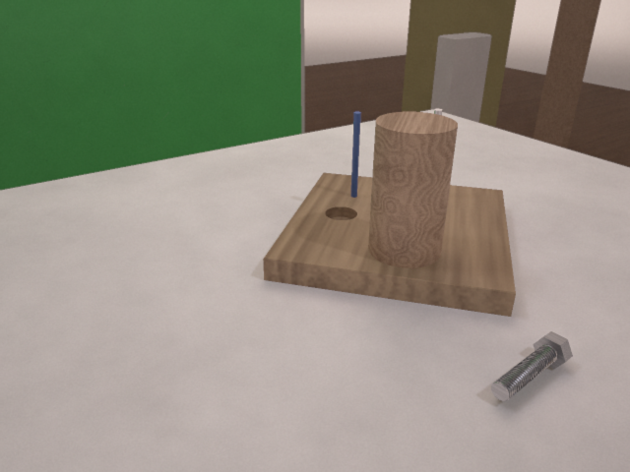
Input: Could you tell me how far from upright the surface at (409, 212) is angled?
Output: ~0°
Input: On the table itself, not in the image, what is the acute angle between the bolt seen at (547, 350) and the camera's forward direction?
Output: ~50°
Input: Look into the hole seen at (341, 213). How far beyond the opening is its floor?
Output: ~0.007 m
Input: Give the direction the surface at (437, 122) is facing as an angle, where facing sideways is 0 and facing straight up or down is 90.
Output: ~90°
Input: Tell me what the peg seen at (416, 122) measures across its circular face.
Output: ~0.038 m
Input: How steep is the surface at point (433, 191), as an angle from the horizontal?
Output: ~90°
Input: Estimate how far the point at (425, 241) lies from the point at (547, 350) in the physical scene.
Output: ~0.074 m
